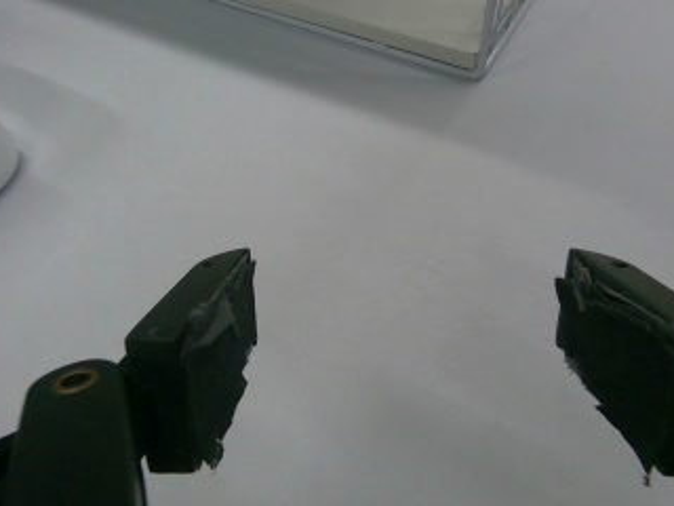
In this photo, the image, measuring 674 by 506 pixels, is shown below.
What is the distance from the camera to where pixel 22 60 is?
11.24 inches

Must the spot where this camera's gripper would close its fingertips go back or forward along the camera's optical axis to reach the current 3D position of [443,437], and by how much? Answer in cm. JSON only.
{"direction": "forward", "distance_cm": 4.1}

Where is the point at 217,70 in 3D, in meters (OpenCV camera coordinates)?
(-0.066, -0.101, 0.258)

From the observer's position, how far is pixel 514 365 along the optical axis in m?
0.161

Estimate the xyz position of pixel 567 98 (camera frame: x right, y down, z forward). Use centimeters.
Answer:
(11.5, -7.7, 22.0)

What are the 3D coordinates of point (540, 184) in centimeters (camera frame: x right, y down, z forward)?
(9.0, -3.0, 19.7)

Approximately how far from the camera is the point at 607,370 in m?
0.080

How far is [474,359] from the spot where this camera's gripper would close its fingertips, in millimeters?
70

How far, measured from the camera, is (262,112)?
0.238m

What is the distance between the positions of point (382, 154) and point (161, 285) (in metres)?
0.113

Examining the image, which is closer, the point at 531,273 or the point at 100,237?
the point at 531,273

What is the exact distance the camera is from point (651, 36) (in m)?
0.235

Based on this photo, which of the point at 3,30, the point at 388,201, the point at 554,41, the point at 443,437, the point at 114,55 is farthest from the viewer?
the point at 3,30

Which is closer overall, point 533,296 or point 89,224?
point 533,296

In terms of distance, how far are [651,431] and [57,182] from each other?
25.5 cm

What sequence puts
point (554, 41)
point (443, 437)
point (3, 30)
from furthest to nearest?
point (3, 30)
point (554, 41)
point (443, 437)

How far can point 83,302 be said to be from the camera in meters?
0.196

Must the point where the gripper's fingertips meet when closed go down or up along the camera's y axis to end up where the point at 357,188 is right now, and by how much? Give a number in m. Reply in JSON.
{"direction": "up", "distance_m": 0.038}

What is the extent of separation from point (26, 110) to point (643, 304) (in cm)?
30.4

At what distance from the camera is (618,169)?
196mm

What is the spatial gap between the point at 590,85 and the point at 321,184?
0.146 meters

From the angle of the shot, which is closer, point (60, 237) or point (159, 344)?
point (159, 344)

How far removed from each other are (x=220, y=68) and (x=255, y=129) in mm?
55

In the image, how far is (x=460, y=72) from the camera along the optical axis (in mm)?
232

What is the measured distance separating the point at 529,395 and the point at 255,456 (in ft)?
0.319

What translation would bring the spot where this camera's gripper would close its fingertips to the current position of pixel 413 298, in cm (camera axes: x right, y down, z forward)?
(1.4, 0.9, 6.7)

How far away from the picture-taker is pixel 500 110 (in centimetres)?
22.0
